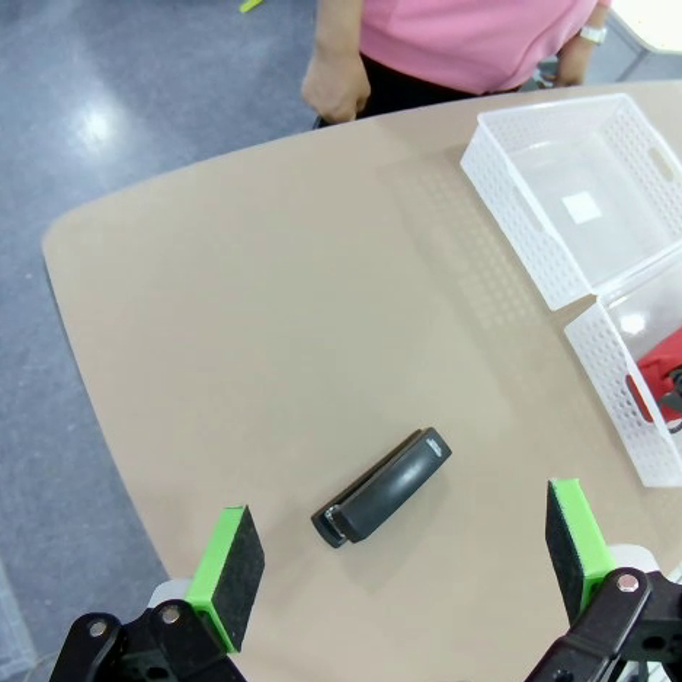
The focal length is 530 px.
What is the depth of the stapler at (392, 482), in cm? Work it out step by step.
True span ≈ 12.1 cm
Opposite edges: (324, 538), (444, 441)
Apparent span = √((444 − 324)² + (538 − 441)²) = 154 px
Depth = focal length × true span ÷ apparent span = 530 × 12.1 ÷ 154 = 41.6 cm
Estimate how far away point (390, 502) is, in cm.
37.6
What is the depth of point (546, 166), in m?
0.590
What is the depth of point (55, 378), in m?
1.192
